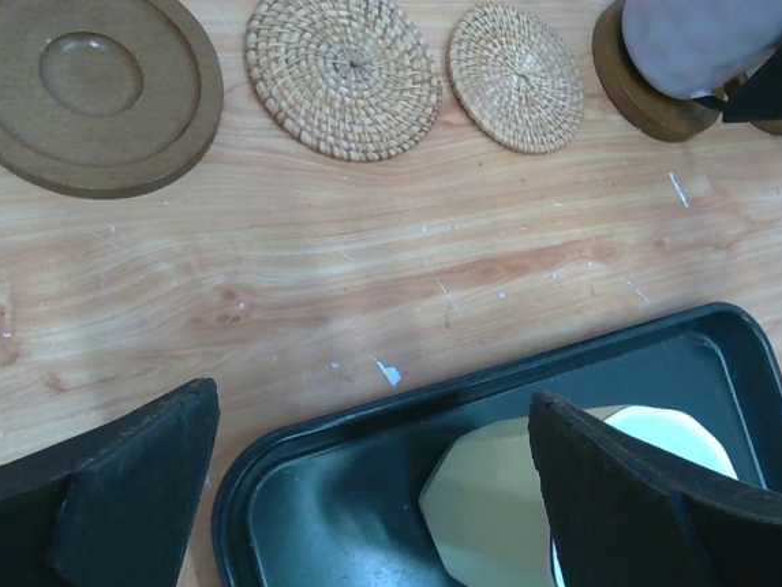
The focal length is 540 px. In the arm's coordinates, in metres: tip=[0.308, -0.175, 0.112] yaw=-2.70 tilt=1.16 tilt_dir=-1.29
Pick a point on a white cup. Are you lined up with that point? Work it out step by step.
White cup: at (516, 534)
Where the gripper would land if lowered vertically: (310, 421)
Offset right in the image ≈ 0.052 m
Offset up in the image ≈ -0.038 m
Image right, in the arm's axes = (cos(yaw), sin(yaw)) = (cos(-2.70), sin(-2.70)) = (-0.904, -0.427)
Image up, in the arm's axes = (-sin(yaw), cos(yaw)) = (0.427, -0.904)
Move = offset right × image right + offset up × image up = 0.052 × (-0.904, -0.427) + (-0.038) × (0.427, -0.904) = (-0.063, 0.012) m
New position = tip + move = (0.308, -0.175) + (-0.063, 0.012) = (0.245, -0.163) m
Length of the move = √((-0.063)² + 0.012²) = 0.064 m
Lined up (within 0.02 m)? 0.064 ≥ 0.02, so no
